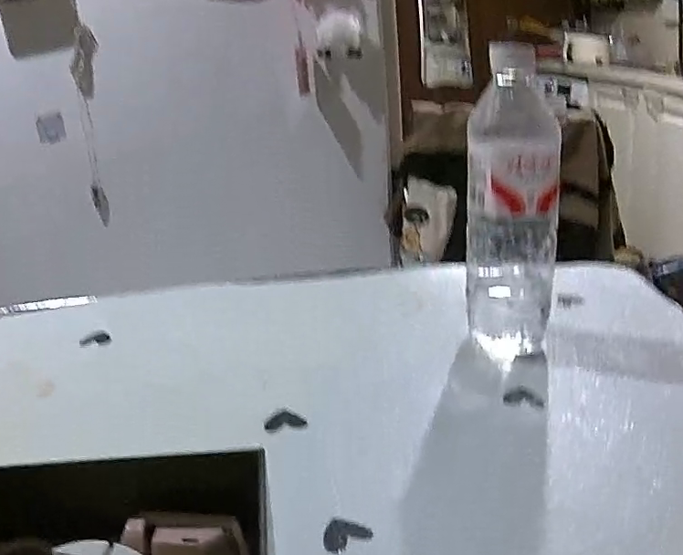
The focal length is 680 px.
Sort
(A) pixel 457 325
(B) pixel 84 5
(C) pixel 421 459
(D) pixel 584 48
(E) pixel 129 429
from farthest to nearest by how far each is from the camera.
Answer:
(D) pixel 584 48 > (B) pixel 84 5 > (A) pixel 457 325 > (E) pixel 129 429 > (C) pixel 421 459

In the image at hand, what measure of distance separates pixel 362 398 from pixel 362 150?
3.222 ft

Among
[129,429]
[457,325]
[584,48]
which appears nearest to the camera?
[129,429]

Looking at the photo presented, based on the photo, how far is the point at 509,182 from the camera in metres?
0.464

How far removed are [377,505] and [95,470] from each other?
15.0 cm

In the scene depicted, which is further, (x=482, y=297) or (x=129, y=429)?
(x=482, y=297)

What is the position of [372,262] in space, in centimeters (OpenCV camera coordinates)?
(6.4, -3.3, 143.7)

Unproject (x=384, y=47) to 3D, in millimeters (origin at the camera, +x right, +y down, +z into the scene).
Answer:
(91, -458, 1295)

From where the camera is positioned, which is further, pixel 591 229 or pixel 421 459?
pixel 591 229

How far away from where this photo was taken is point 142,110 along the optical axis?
4.233 ft

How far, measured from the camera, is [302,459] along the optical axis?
0.384m

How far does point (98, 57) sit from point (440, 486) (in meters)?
1.171

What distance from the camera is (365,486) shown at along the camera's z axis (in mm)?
359

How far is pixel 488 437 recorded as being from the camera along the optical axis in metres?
0.401

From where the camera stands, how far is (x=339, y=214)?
1403mm

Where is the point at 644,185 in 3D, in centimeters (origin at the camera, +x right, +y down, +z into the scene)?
(108.2, -37.3, 227.6)

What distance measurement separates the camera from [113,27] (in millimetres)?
1223

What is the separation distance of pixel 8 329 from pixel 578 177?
1.086 m

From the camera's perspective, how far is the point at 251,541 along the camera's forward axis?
0.285 m

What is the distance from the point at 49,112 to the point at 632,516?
1280mm

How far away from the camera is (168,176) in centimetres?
133.5

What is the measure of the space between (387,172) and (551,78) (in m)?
1.888
